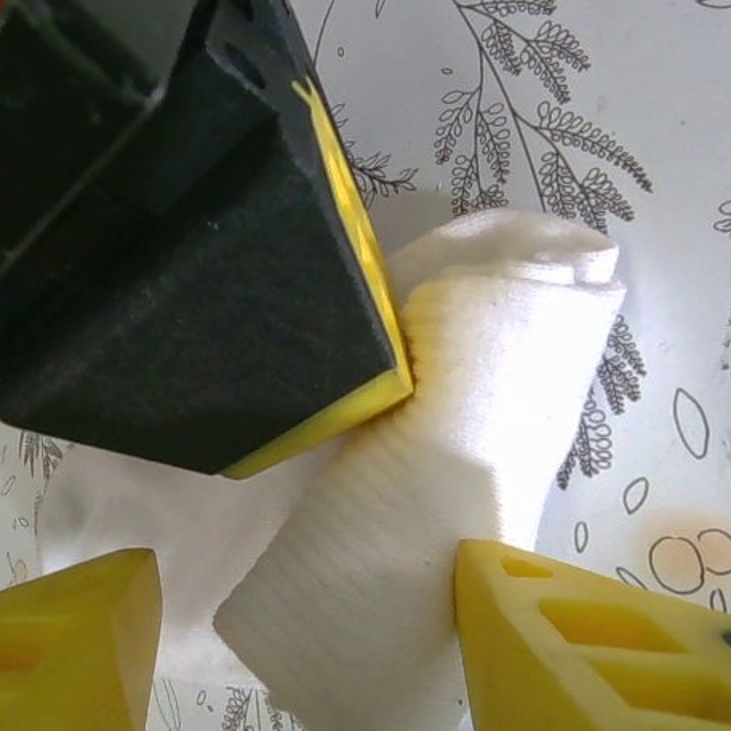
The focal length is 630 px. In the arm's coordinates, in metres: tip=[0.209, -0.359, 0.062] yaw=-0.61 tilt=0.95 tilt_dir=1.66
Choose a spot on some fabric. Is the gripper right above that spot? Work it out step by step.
Fabric: pixel (339, 619)
Spot straight below the gripper: (325, 572)
Gap right in the picture ≈ 0.001 m
Gap up in the picture ≈ -0.008 m
Picture right, in the arm's axes = (cos(yaw), sin(yaw)) = (cos(-0.61), sin(-0.61)) = (0.820, -0.573)
Picture up, in the arm's axes = (-sin(yaw), cos(yaw)) = (0.573, 0.820)
Move = gap right × picture right + gap up × picture up = 0.001 × (0.820, -0.573) + (-0.008) × (0.573, 0.820) = (-0.004, -0.007) m
Goal = tip + move = (0.209, -0.359) + (-0.004, -0.007) = (0.205, -0.366) m
Length of the move = √((-0.004)² + (-0.007)²) = 0.008 m
Lined up (within 0.02 m)? 0.008 < 0.02, so yes
